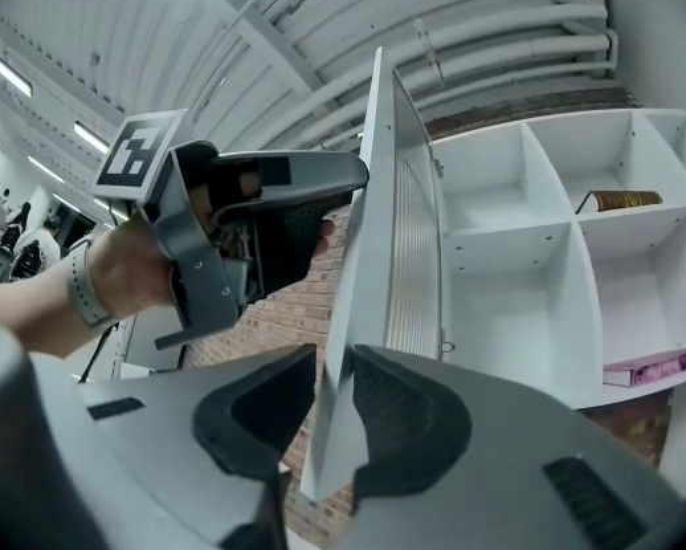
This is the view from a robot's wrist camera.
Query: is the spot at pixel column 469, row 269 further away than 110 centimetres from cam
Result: no
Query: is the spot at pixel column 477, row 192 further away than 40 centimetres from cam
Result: yes
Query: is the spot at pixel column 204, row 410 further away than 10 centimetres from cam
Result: no
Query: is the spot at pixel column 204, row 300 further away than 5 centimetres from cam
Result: yes
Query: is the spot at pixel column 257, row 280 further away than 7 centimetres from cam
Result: yes
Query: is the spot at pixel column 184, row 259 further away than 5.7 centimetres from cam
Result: yes
